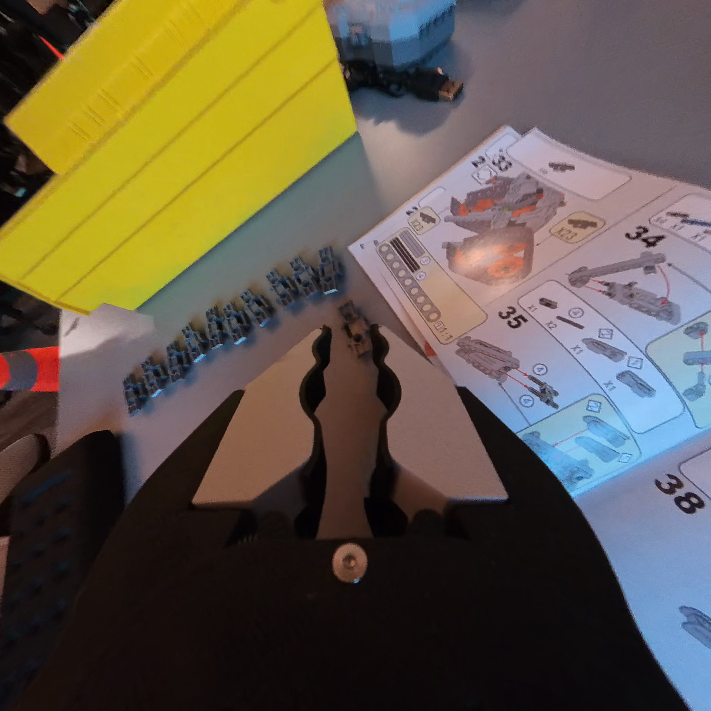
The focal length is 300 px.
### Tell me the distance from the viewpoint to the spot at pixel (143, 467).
22.0cm

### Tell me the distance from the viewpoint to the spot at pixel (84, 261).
22.8cm

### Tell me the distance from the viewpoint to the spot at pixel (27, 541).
21.0cm

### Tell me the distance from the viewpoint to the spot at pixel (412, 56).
21.8cm

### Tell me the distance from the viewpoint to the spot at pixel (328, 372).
18.5cm

